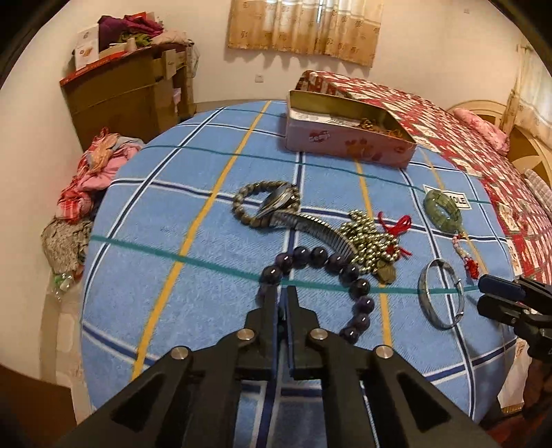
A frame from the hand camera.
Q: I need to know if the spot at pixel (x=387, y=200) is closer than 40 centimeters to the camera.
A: Yes
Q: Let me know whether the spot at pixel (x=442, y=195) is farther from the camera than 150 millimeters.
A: Yes
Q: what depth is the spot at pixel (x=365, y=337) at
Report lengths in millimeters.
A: 122 millimeters
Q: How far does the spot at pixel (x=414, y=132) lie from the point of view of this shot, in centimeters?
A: 45.0 centimeters
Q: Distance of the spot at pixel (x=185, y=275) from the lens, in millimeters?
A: 136 millimeters
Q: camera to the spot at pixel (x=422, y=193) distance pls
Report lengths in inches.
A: 9.6 inches
